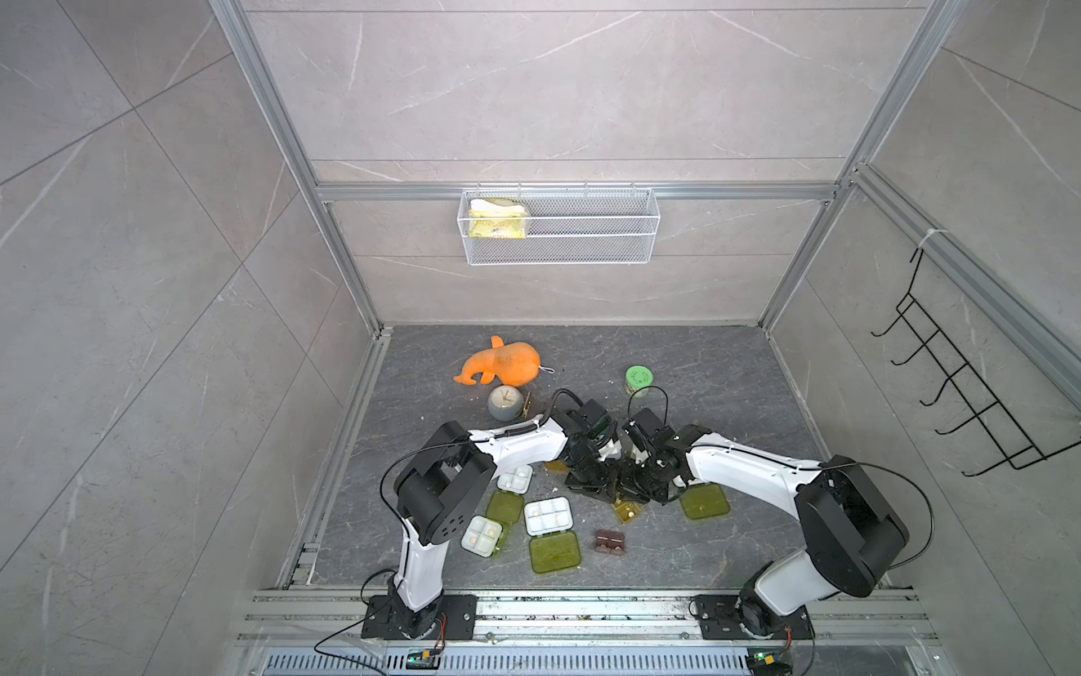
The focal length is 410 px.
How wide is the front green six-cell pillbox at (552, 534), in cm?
9.0
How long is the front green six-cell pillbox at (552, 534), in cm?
14.3
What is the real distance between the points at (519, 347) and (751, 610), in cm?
72.0
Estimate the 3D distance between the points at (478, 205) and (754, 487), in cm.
73.2
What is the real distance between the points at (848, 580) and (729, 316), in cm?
92.2
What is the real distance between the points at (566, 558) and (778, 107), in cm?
99.4
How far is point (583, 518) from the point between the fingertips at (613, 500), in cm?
7.8
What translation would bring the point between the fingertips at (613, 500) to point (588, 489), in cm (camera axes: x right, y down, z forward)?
-5.8, -3.9, -5.3
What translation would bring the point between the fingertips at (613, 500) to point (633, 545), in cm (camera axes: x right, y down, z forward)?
3.7, 8.7, -1.3
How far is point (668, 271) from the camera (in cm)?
112.0
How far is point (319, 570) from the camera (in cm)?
80.9
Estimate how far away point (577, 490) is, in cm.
80.8
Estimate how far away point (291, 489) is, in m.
0.894
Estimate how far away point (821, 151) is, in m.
0.882
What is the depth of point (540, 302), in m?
1.198
